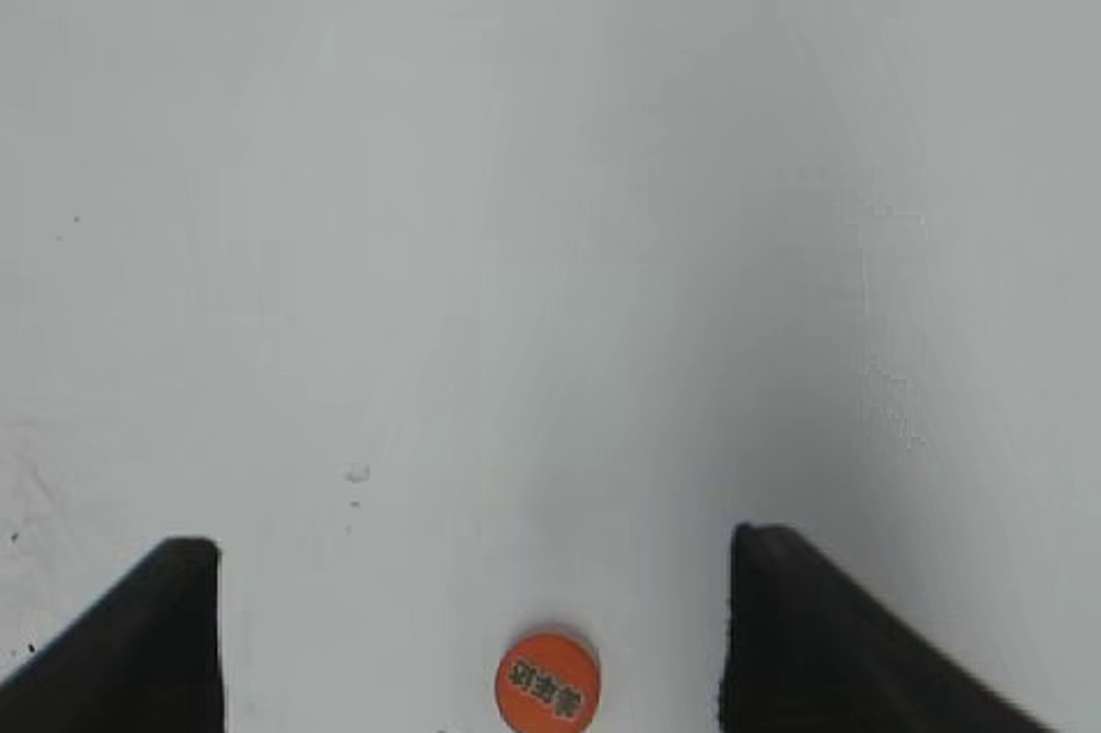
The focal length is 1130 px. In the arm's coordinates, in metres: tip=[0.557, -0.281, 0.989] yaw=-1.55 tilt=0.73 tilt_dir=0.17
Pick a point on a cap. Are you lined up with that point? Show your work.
Cap: pixel (549, 685)
Spot straight below the gripper: (562, 685)
Offset right in the picture: about -0.004 m
Offset up in the picture: about 0.000 m
Picture right, in the arm's axes = (cos(yaw), sin(yaw)) = (cos(-1.55), sin(-1.55)) = (0.021, -1.000)
Picture up, in the arm's axes = (-sin(yaw), cos(yaw)) = (1.000, 0.021)
Move = offset right * picture right + offset up * picture up = -0.004 * (0.021, -1.000) + 0.000 * (1.000, 0.021) = (0.000, 0.004) m
New position = tip + move = (0.557, -0.281) + (0.000, 0.004) = (0.557, -0.277) m
Distance to move = sqrt(0.000^2 + 0.004^2) = 0.004 m
Lined up (within 0.02 m)? 0.004 < 0.02, so yes
